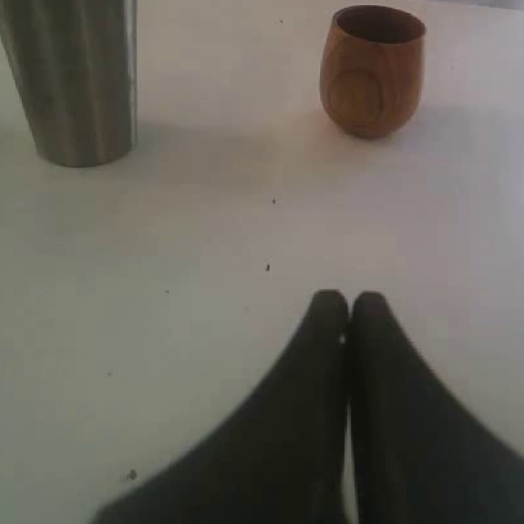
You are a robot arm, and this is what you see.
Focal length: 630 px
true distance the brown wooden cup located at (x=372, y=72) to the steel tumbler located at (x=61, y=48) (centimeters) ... 19
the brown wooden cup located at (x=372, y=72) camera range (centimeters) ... 42
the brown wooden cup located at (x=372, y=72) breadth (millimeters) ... 71
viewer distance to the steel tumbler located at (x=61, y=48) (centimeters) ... 34
